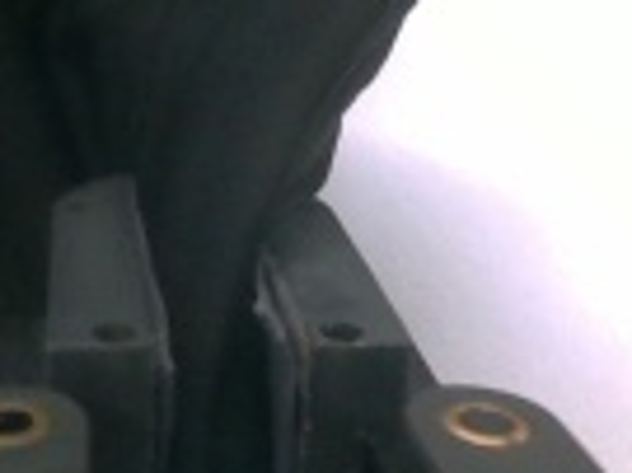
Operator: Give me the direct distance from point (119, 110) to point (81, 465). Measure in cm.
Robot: 7.3 cm.
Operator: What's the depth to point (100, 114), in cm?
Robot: 13.3 cm.
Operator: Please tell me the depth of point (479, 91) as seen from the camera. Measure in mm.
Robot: 320 mm.
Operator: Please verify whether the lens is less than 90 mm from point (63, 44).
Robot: No.
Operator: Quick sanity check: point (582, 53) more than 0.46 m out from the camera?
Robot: No.
